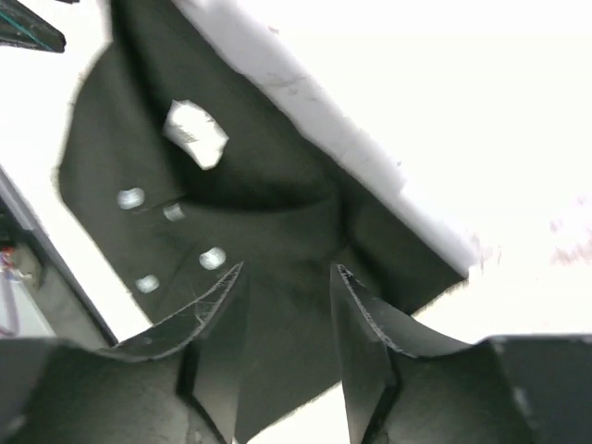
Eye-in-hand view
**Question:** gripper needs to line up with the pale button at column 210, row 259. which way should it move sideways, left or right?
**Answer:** left

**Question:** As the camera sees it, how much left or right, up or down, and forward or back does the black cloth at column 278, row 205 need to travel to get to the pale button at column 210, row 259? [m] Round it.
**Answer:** 0.04 meters to the left, 0.03 meters down, 0.03 meters forward

